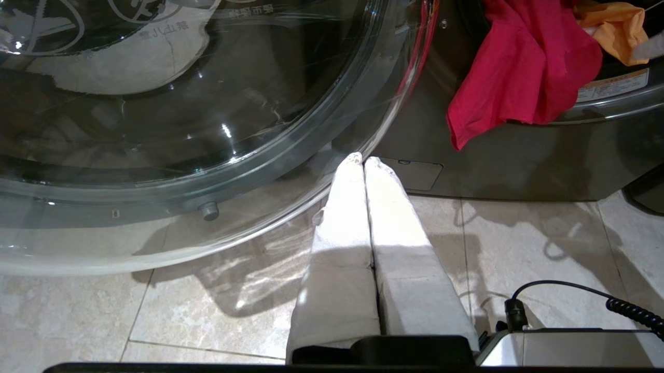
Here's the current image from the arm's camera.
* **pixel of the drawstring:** not in frame
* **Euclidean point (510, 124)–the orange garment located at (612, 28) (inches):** 7
